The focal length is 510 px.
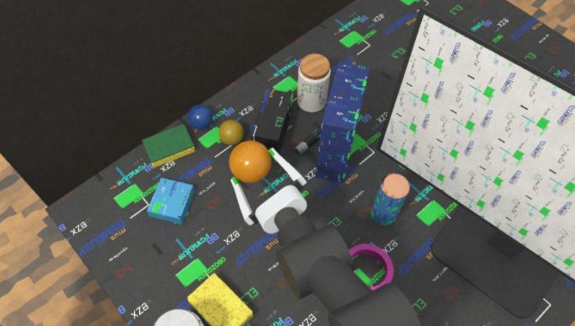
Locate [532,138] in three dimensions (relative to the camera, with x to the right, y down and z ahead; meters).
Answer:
(0.357, -0.036, 0.765)

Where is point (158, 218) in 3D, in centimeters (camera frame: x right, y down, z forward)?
(-27.1, 11.6, 106.5)

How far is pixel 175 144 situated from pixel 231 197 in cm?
17.7

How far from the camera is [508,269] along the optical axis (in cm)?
101.6

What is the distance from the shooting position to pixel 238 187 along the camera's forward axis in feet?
3.098

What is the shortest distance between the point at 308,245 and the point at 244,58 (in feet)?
3.281

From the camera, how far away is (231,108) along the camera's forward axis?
1.218 m

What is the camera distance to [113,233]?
3.444 ft

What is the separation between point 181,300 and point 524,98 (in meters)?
0.690

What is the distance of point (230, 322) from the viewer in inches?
36.64

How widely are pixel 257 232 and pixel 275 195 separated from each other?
0.213m

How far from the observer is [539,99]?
2.333 ft

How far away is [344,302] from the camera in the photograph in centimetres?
66.9

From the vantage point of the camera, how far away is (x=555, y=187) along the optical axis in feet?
2.625
